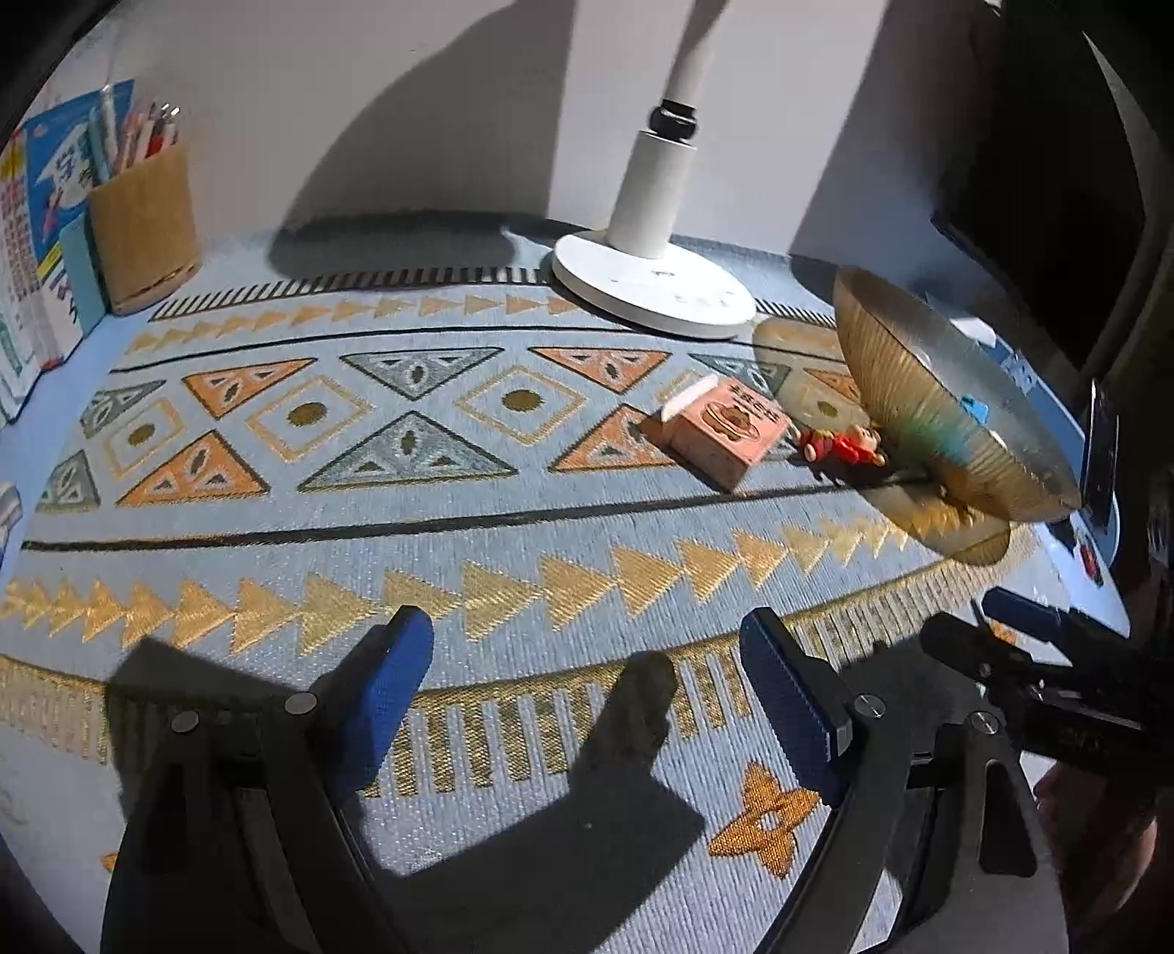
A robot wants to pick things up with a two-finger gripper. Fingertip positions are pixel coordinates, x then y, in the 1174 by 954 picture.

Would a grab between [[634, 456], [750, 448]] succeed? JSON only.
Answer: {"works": false, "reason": "finger_hits_object"}

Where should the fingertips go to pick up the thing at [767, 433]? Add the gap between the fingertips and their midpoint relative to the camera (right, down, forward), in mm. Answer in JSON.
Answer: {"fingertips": [[664, 393], [780, 477]], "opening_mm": 71, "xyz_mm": [67, -27, 208]}

